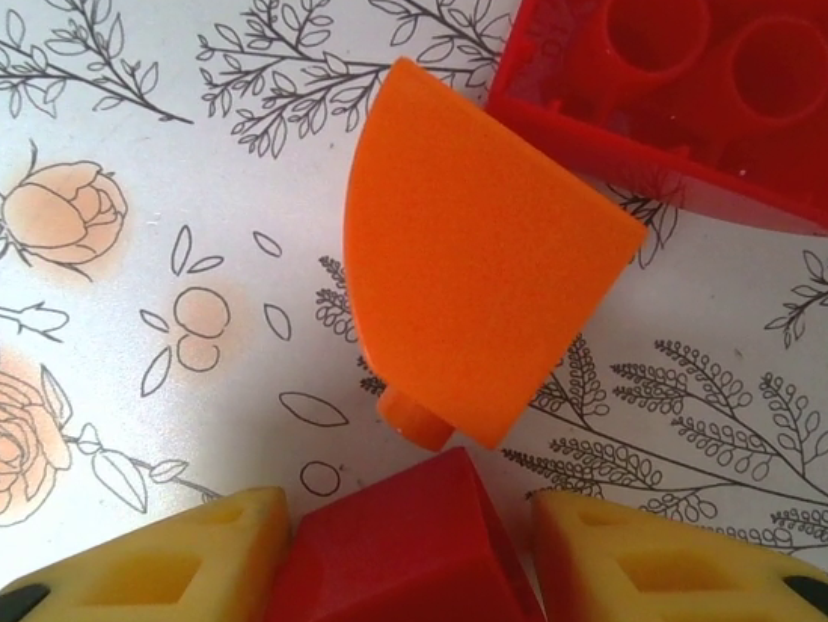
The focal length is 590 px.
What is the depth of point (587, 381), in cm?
9.3
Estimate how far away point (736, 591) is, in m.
0.06
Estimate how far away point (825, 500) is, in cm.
9.5
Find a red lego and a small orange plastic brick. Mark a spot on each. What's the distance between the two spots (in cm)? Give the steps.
Red lego: pixel (404, 566), depth ≈ 7.0 cm
Small orange plastic brick: pixel (484, 252), depth ≈ 6.1 cm
Gap across the image ≈ 3.8 cm
Depth gap = 7.0 − 6.1 = 0.9 cm
Total distance = √(gap across the image² + depth gap²) = √(3.8² + 0.9²) = 3.9 cm
